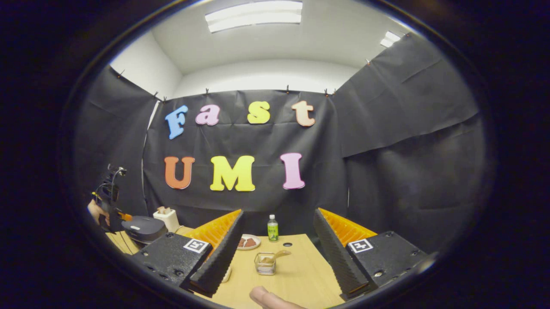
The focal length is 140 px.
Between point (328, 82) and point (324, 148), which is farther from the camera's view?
point (328, 82)

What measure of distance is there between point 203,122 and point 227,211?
0.920 metres

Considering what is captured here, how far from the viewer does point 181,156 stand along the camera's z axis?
102.5 centimetres

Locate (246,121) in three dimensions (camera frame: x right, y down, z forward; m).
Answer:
(-0.277, -0.366, 1.200)

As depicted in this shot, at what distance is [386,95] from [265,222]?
135.1 centimetres

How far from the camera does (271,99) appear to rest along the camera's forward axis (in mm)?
1292

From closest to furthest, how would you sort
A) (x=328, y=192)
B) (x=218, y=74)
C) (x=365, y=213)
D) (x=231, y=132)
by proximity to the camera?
(x=365, y=213) → (x=328, y=192) → (x=231, y=132) → (x=218, y=74)

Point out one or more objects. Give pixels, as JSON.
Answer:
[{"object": "holder", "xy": [264, 267]}, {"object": "cooker", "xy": [144, 227]}]

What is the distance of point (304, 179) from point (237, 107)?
958mm

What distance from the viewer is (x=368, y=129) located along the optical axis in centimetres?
80.0

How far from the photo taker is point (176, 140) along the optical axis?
41.26 inches

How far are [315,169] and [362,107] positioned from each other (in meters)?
0.693

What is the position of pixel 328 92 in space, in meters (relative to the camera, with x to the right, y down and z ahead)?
(0.601, -0.864, 1.412)

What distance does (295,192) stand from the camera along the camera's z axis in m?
1.020

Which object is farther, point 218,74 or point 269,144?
point 218,74

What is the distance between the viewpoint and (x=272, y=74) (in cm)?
166.5

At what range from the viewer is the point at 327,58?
190.2 cm

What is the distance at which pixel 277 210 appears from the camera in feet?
3.215
